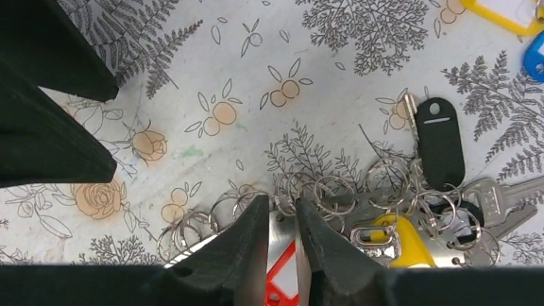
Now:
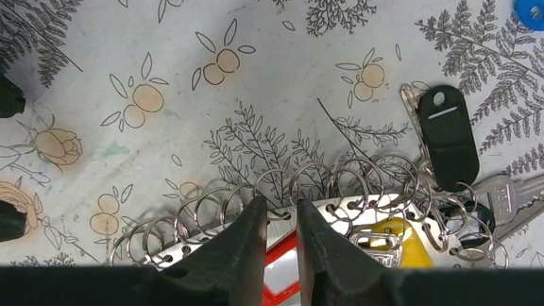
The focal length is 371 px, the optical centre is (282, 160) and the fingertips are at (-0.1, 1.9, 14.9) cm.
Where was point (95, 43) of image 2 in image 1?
[191, 69]
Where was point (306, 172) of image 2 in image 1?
[345, 185]
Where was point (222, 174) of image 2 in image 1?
[275, 180]
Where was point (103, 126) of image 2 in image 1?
[186, 132]
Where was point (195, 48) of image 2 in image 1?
[266, 78]
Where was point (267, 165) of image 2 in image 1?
[313, 176]
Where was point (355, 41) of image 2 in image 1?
[392, 81]
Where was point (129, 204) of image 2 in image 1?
[196, 198]
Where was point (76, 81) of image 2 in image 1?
[172, 96]
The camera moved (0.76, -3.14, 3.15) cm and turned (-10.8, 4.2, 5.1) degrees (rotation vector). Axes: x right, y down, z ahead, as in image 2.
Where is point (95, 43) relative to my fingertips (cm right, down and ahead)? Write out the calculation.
In image 1: (191, 69)
Lens distortion: small
With the camera's turn undone = (191, 69) rotated by (10.8, -4.2, -5.1) degrees = (143, -2)
Parallax in x = 143 - 95 = 48 px
Pixels from centre = 143 - 282 = -139 px
Depth = (focal length · move right - pixels from centre · move ahead) / parallax = (371 · 0.76 - (-139) · 3.15) / 48 = (281.96 - (-437.85)) / 48 = 719.81 / 48 = 15.0 cm
Right of the camera ≈ -7.7 cm
Down from the camera ≈ -4.8 cm
Offset = (right, down, depth) - fingertips = (-7.7, -4.8, 15.0) - (-0.1, 1.9, 14.9) = (-7.6, -6.7, 0.1) cm
Would closing now pinch that exact spot? no
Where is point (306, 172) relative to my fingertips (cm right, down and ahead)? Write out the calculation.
In image 1: (345, 185)
Lens distortion: small
With the camera's turn undone = (345, 185) rotated by (10.8, -4.2, -5.1) degrees = (316, 110)
Parallax in y = 110 - 172 = -62 px
Pixels from centre = 110 - 160 = -50 px
Depth = (focal length · move down - pixels from centre · move ahead) / parallax = (371 · (-3.14) - (-50) · 3.15) / (-62) = (-1164.94 - (-157.5)) / (-62) = -1007.44 / (-62) = 16.2 cm
Right of the camera = (x - centre x) · depth / focal length = (306 - 282) · 16.2 / 371 = 1.0 cm
Down from the camera = (y - centre y) · depth / focal length = (172 - 160) · 16.2 / 371 = 0.5 cm
Offset = (right, down, depth) - fingertips = (1.0, 0.5, 16.2) - (-0.1, 1.9, 14.9) = (1.1, -1.4, 1.3) cm
Would closing now pinch that exact spot? no
